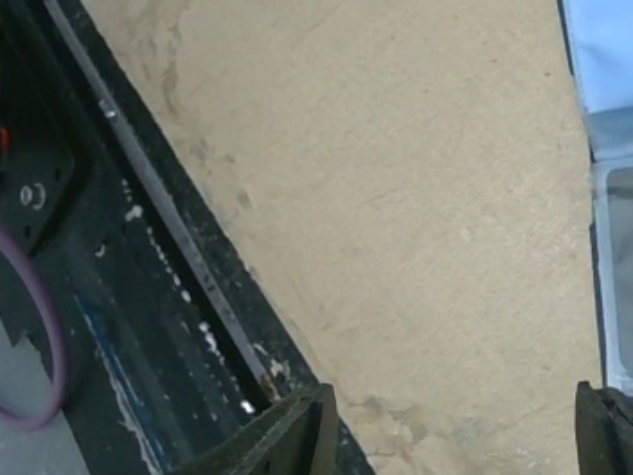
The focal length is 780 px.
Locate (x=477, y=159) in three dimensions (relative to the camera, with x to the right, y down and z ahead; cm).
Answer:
(5.2, -2.5, 24.5)

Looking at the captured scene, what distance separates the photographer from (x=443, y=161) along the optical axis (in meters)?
0.26

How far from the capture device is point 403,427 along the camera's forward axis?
0.27 metres

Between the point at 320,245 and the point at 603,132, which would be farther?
the point at 320,245

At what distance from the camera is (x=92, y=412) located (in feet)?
1.30

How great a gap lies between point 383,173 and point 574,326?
0.290 ft

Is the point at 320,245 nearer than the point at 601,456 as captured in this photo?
No

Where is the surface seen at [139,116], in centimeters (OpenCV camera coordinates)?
(-7.9, -5.6, 38.2)

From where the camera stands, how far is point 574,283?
22.0 cm

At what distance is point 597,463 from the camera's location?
129 millimetres

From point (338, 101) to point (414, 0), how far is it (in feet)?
0.15

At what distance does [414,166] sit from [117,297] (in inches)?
7.18

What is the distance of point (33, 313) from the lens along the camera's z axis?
0.44 metres

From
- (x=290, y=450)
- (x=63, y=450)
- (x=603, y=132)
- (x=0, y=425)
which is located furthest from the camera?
(x=0, y=425)

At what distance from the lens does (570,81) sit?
8.67 inches

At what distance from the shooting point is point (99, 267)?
39.7cm

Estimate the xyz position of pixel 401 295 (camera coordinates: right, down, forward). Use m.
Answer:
(0.030, 0.020, 0.269)

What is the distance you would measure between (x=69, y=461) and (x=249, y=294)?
153mm

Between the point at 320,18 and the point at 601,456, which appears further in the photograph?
the point at 320,18

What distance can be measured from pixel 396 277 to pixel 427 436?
0.178ft

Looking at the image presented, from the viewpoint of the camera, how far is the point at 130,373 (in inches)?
14.89

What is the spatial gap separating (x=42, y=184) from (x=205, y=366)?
142mm

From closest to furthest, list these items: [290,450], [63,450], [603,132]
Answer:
[290,450] → [603,132] → [63,450]
